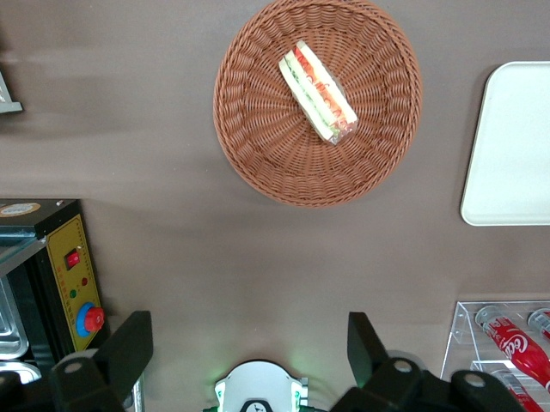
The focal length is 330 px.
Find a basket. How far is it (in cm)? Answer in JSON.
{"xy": [258, 137], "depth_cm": 52.7}
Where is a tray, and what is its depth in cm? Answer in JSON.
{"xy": [511, 145], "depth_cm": 54.3}
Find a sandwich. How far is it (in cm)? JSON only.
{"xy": [318, 90], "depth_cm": 42.7}
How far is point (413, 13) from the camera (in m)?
0.476
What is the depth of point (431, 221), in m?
0.593
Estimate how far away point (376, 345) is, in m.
0.118
